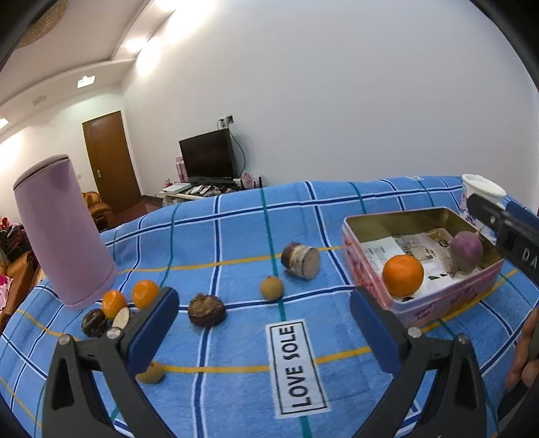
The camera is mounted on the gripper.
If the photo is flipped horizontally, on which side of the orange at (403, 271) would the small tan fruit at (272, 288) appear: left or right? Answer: right
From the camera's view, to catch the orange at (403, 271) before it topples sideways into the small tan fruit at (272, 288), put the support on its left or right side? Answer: left
